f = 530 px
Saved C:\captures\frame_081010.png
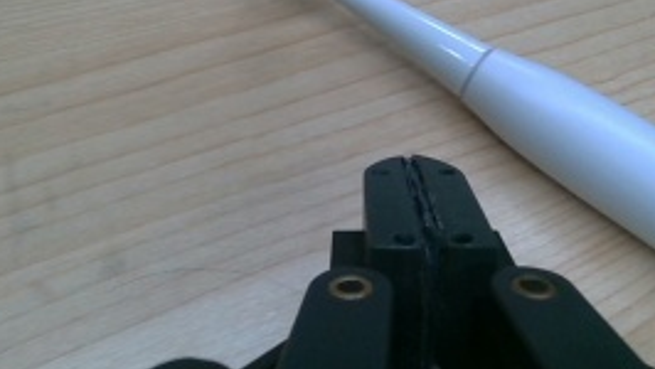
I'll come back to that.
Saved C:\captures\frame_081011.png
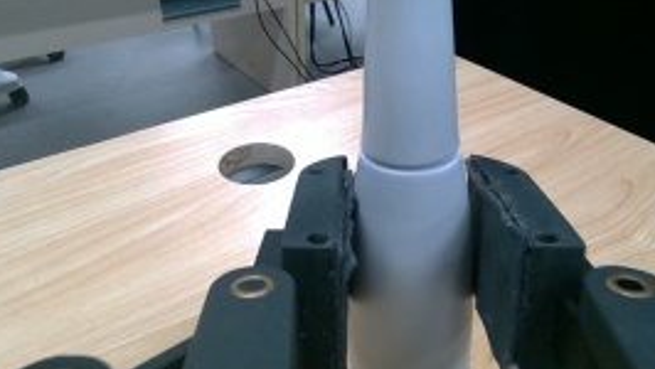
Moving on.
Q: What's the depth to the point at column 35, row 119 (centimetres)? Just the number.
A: 151.7
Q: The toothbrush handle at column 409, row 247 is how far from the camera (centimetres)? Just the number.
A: 9.0
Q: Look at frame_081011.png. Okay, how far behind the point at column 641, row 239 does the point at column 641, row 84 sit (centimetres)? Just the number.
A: 73.8
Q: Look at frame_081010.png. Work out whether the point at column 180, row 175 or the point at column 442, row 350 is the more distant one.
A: point at column 180, row 175
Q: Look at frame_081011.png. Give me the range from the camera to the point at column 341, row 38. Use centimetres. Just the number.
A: 182.1
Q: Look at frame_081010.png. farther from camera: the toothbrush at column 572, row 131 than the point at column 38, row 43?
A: no
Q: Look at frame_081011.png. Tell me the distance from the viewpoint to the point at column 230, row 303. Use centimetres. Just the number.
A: 6.7
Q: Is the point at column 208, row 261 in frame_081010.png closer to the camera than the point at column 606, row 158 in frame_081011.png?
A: yes
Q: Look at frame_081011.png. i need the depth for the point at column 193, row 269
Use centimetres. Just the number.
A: 27.2
